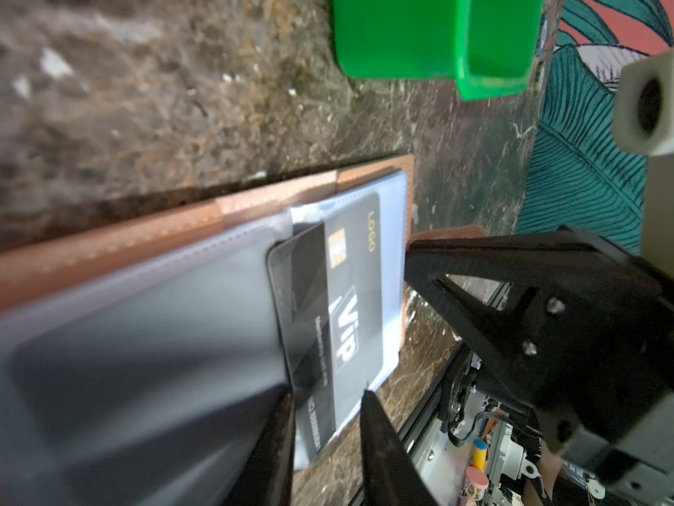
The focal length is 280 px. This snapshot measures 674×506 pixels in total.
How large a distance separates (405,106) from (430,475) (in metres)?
0.356

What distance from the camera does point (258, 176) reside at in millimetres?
75

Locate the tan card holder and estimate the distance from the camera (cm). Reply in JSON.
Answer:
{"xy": [147, 253], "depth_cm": 5.2}

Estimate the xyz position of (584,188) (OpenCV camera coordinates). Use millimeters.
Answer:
(426, -105, 508)

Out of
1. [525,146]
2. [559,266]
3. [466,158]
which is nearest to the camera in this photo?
[559,266]

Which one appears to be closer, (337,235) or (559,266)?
(337,235)

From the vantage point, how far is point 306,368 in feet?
0.310

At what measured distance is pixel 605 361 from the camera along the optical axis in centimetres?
11.4

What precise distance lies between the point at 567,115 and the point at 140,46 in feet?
2.136

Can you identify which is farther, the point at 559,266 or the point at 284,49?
the point at 559,266

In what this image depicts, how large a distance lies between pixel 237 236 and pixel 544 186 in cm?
63.6

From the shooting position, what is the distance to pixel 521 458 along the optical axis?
1066 millimetres

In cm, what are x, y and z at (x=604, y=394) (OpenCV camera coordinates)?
(9.8, 4.8, 11.0)

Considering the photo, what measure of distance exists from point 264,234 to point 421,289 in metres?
0.102

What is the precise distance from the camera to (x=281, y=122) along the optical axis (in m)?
0.077

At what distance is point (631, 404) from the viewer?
99 mm

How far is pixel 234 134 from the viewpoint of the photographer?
0.067m

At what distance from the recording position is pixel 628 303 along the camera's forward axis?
0.350 feet
